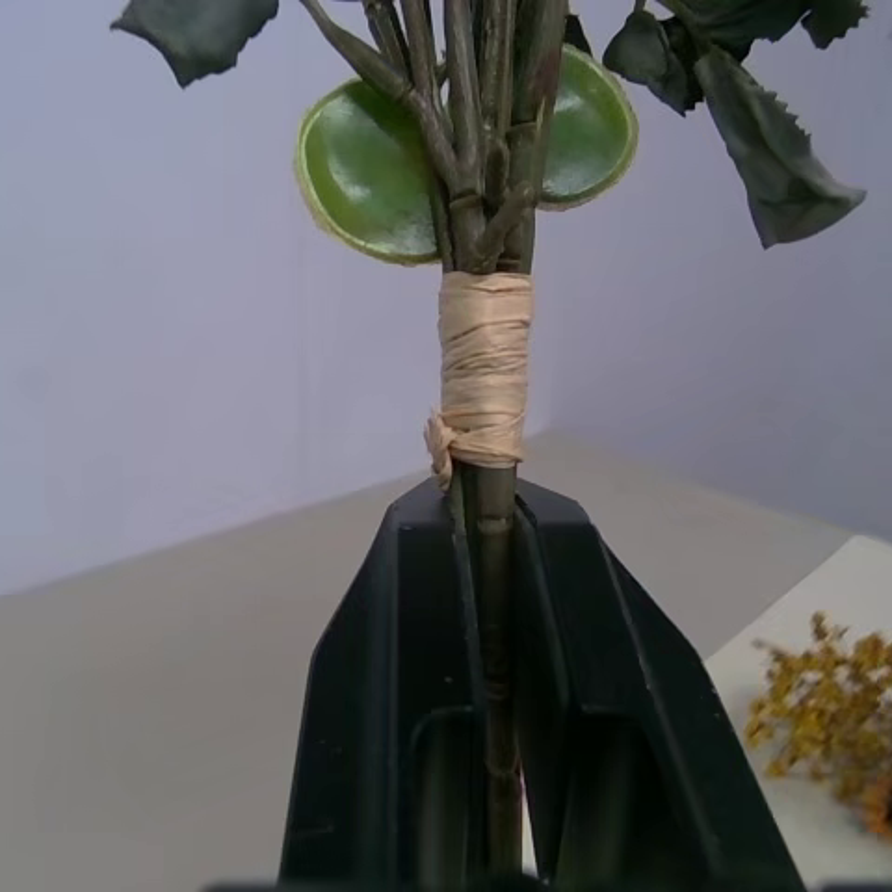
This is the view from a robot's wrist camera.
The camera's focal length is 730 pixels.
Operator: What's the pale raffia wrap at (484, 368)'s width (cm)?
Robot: About 1 cm
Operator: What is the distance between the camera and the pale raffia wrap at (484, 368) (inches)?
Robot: About 3 in
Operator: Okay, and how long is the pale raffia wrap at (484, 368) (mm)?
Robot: About 23 mm
